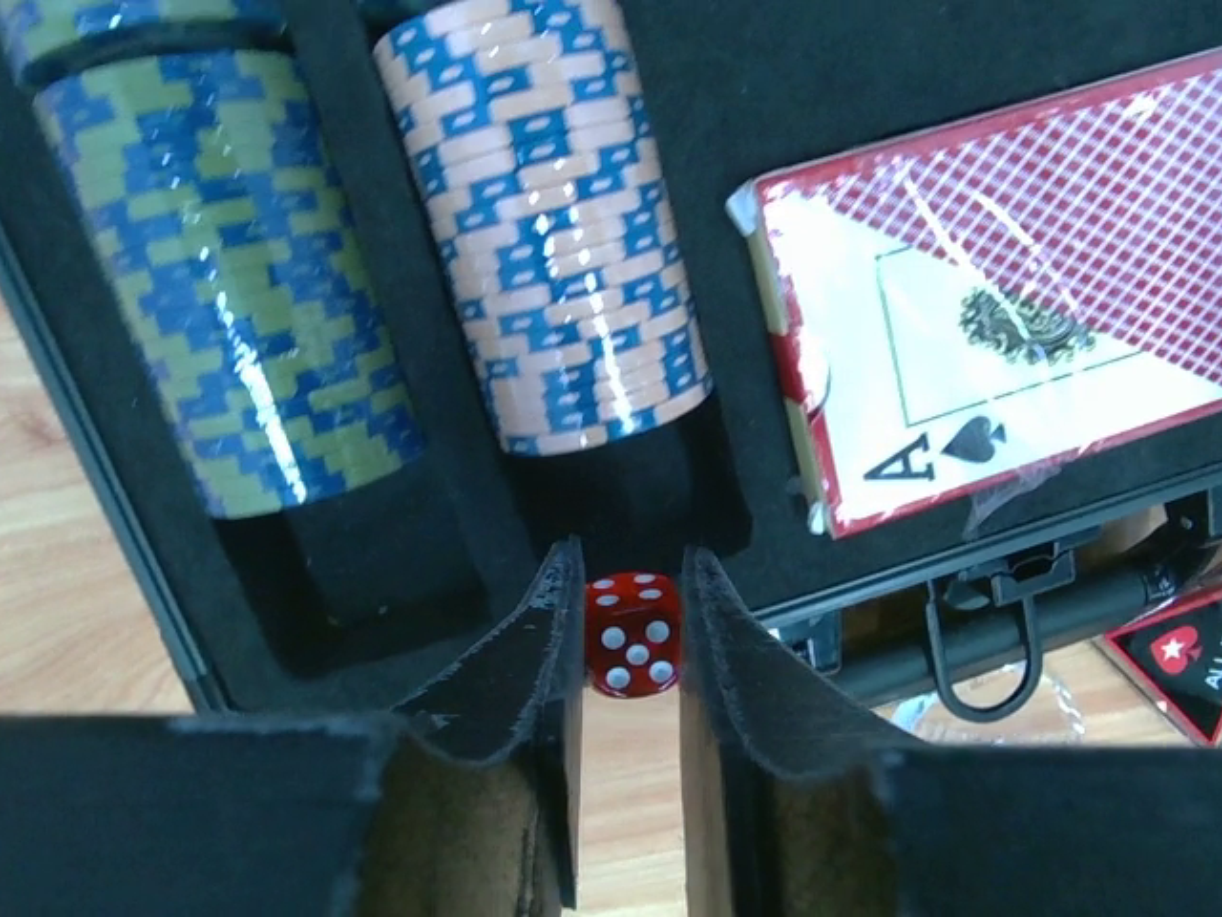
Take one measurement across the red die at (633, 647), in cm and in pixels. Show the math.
True span: about 1.9 cm
Edge pixels: (633, 574), (633, 696)
Apparent span = 696 - 574 = 122 px
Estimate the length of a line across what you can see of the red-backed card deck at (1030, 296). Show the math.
True span: about 6.4 cm
Edge pixels: (981, 117), (1074, 455)
Apparent span = sqrt((1074 - 981)^2 + (455 - 117)^2) = 351 px
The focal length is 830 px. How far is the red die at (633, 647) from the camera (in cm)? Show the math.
Distance from the camera = focal length * true span / apparent span = 830 * 1.9 / 122 = 12.9 cm
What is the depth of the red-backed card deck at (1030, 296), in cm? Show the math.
Distance from the camera = focal length * true span / apparent span = 830 * 6.4 / 351 = 15.1 cm
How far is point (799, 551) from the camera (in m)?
0.161
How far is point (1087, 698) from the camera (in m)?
0.246
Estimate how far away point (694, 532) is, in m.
0.168
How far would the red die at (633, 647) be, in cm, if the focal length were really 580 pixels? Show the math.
Distance from the camera = focal length * true span / apparent span = 580 * 1.9 / 122 = 9.0 cm
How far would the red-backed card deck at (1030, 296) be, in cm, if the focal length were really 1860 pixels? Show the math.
Distance from the camera = focal length * true span / apparent span = 1860 * 6.4 / 351 = 33.9 cm
